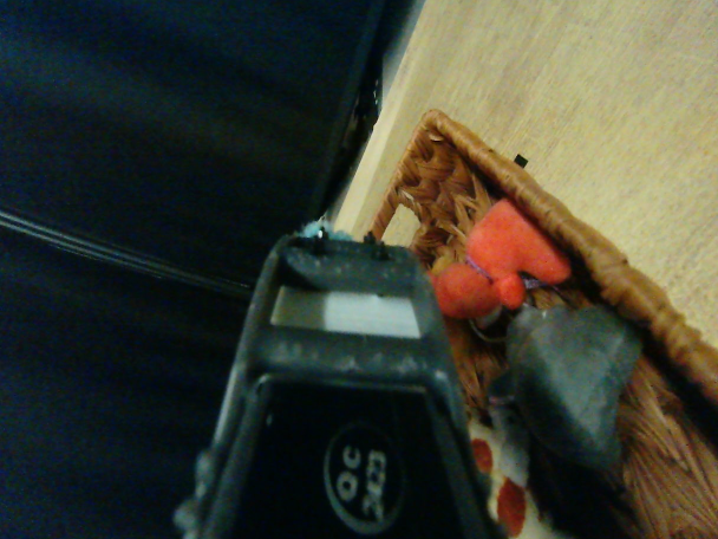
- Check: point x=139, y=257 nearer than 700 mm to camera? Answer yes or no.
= yes
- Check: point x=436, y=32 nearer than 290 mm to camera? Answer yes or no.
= no
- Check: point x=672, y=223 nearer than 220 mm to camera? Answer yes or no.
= yes
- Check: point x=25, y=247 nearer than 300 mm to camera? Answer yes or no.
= no
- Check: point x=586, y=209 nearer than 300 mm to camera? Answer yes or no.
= yes
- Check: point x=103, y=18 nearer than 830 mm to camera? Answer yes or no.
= yes
